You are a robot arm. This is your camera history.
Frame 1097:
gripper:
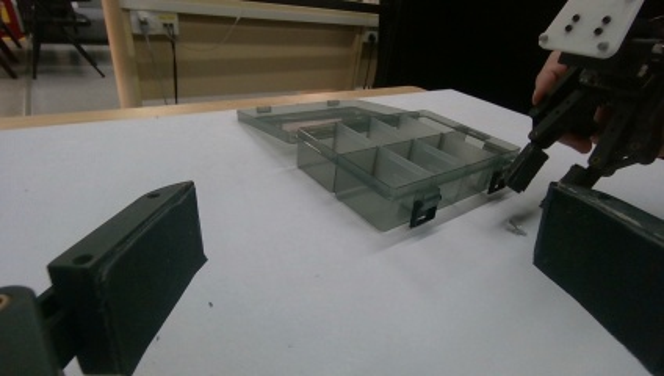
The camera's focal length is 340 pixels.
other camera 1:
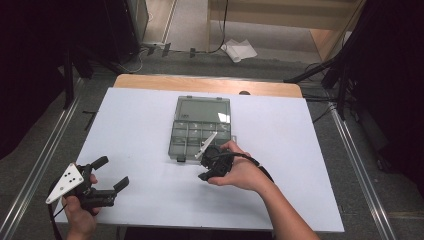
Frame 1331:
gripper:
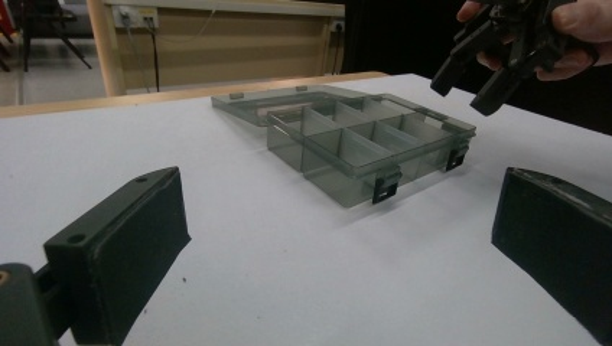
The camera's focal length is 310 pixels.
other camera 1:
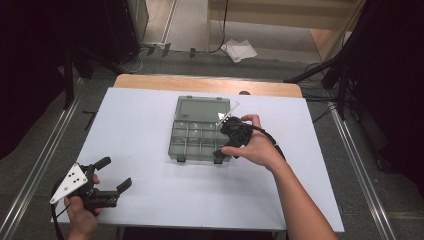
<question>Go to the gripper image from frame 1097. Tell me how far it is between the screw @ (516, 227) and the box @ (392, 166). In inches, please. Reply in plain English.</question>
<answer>The vector from the screw @ (516, 227) to the box @ (392, 166) has a length of 4.8 inches.</answer>
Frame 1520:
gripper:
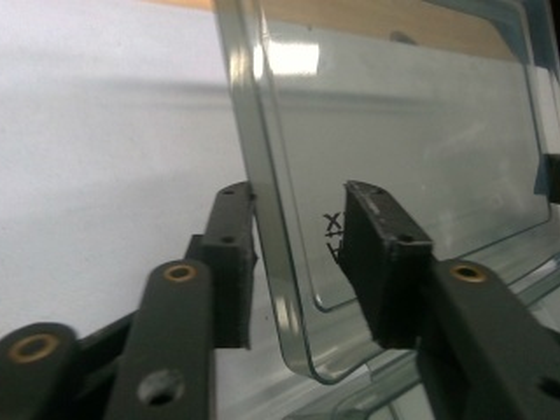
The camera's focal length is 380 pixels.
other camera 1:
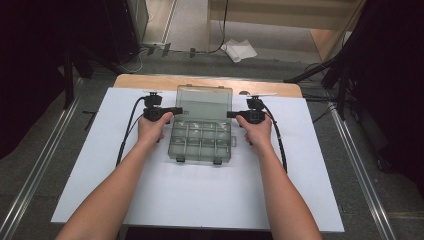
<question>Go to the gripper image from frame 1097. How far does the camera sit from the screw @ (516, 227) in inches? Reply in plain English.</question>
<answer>The screw @ (516, 227) sits 11.8 inches from the camera.</answer>
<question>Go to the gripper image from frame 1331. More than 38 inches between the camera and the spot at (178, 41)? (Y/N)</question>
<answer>Y.</answer>
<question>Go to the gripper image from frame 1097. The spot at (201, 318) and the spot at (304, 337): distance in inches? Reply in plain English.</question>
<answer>The Euclidean distance from the spot at (201, 318) to the spot at (304, 337) measures 2.3 inches.</answer>
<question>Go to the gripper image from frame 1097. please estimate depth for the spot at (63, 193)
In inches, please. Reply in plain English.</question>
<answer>The distance from the camera to the spot at (63, 193) is 10.3 inches.</answer>
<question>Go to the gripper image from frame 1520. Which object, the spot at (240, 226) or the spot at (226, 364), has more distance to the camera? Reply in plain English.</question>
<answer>Of the two, the spot at (240, 226) and the spot at (226, 364), the farther is the spot at (226, 364).</answer>
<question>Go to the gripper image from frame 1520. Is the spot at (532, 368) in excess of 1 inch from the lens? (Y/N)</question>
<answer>Y.</answer>
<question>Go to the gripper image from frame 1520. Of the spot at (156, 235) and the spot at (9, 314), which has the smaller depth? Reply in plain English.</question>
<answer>Out of the spot at (156, 235) and the spot at (9, 314), closest to the camera is the spot at (9, 314).</answer>
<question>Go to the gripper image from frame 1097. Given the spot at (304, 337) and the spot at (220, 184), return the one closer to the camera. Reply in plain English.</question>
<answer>Between the spot at (220, 184) and the spot at (304, 337), the nearer to the camera turns out to be the spot at (304, 337).</answer>
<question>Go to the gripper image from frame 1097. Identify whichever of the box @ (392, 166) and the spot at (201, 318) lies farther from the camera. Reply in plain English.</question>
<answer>Between the box @ (392, 166) and the spot at (201, 318), the object deeper in the scene is the box @ (392, 166).</answer>
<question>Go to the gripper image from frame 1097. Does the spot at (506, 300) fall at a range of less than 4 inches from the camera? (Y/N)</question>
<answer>N.</answer>
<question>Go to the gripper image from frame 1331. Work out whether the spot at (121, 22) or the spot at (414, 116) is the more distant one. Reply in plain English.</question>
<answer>Seen from the camera, of the spot at (121, 22) and the spot at (414, 116) the further one is the spot at (121, 22).</answer>
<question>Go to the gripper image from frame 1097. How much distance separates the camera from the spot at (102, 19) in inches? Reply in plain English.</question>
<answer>Seen from the camera, the spot at (102, 19) lies at a depth of 112.9 inches.</answer>
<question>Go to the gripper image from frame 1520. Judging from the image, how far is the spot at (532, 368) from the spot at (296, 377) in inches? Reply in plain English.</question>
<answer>distance from the spot at (532, 368) to the spot at (296, 377) is roughly 3.3 inches</answer>
